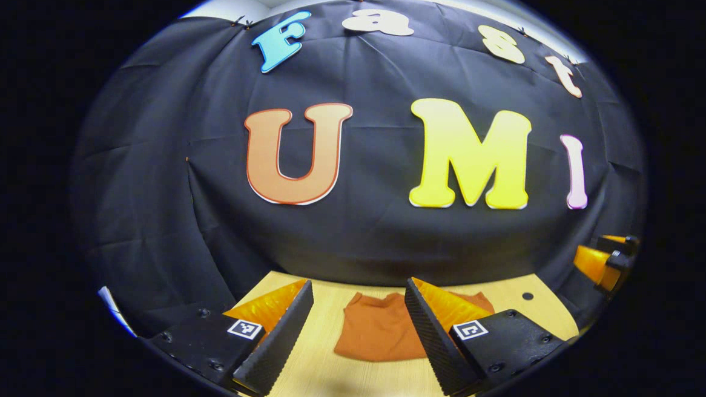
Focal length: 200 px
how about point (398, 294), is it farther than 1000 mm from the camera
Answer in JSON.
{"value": false}
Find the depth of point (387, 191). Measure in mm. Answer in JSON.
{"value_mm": 444}
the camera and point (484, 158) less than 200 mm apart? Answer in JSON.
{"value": false}
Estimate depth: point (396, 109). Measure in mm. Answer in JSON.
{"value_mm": 411}
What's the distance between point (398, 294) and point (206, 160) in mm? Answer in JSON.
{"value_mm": 794}
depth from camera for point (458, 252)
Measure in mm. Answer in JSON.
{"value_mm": 447}
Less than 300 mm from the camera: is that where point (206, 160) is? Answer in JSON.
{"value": false}
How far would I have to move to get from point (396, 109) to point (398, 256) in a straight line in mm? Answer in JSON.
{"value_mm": 419}
